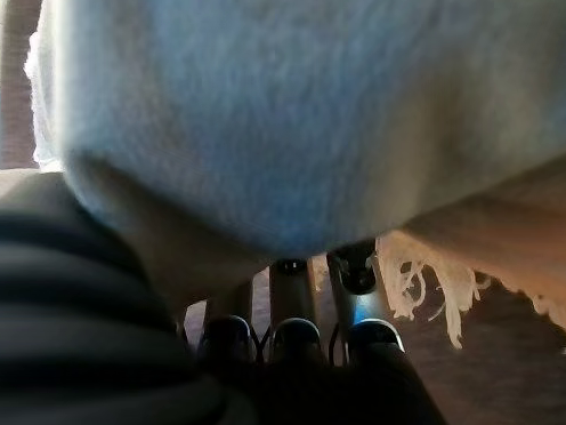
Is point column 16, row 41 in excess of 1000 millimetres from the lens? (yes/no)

no

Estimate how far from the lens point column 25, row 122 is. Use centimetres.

The estimated depth of point column 25, row 122 from the camera is 54.0 centimetres.

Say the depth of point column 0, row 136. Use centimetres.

The distance from the camera to point column 0, row 136 is 53.3 centimetres.

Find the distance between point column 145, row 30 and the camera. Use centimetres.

The distance from the camera to point column 145, row 30 is 5.2 centimetres.

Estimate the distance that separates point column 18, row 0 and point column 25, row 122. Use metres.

The estimated distance from point column 25, row 122 to point column 18, row 0 is 0.198 metres.

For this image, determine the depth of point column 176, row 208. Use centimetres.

Relative to the camera, point column 176, row 208 sits at a depth of 6.6 centimetres.

